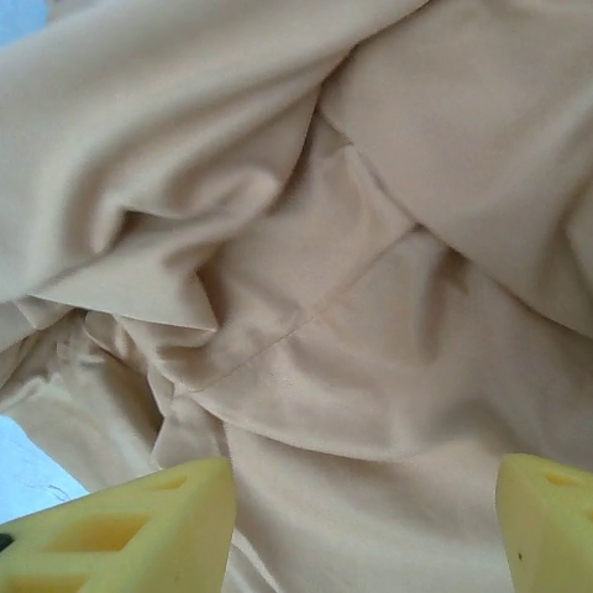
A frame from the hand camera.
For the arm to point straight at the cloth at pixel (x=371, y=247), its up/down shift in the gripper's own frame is 2.2 centimetres up.
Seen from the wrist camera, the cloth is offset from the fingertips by 0.3 centimetres to the right.
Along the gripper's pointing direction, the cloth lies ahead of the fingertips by 7.0 centimetres.
